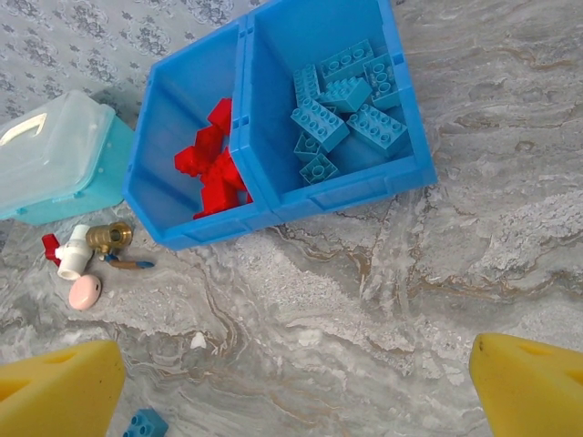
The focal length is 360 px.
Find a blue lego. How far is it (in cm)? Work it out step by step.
Location: (314, 118)
Edges: (309, 134), (330, 112)
Apparent size = sqrt((330 - 309)^2 + (134 - 112)^2) = 30 px
Actual size ≈ 3.1 cm
Distance = focal length * actual size / apparent size = 360 * 3.1 / 30 = 37.2 cm
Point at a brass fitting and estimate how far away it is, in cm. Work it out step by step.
Location: (112, 237)
Edges: (87, 243), (132, 234)
Apparent size = sqrt((132 - 87)^2 + (243 - 234)^2) = 46 px
Actual size ≈ 6.3 cm
Distance = focal length * actual size / apparent size = 360 * 6.3 / 46 = 49.3 cm
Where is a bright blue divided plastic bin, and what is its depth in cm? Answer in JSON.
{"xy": [248, 61], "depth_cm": 36.9}
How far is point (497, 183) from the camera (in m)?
0.31
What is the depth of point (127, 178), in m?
0.38
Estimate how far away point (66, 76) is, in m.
0.59
